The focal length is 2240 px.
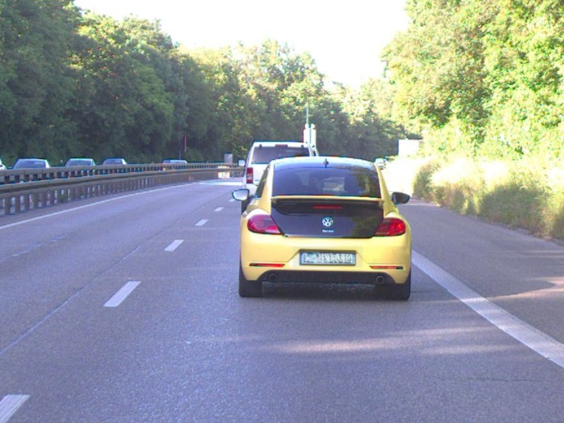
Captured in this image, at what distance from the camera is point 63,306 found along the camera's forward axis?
21077 mm

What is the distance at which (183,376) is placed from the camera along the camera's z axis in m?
15.1

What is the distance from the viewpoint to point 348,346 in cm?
1743

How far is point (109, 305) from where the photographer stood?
69.9ft

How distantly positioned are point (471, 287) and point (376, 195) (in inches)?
144

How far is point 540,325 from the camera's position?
1991 centimetres

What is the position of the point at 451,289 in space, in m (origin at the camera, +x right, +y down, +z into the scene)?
(1.86, 0.85, 24.71)

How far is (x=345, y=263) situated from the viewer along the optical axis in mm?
21757

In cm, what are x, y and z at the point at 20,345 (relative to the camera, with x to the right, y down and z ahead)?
(-199, 101, 1710)

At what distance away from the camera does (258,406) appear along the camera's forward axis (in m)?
13.4

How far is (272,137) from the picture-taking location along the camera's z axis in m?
51.3

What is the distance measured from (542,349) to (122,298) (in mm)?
5923

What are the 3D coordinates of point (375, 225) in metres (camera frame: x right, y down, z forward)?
(0.90, 0.14, 21.67)

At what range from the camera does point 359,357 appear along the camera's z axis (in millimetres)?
16537
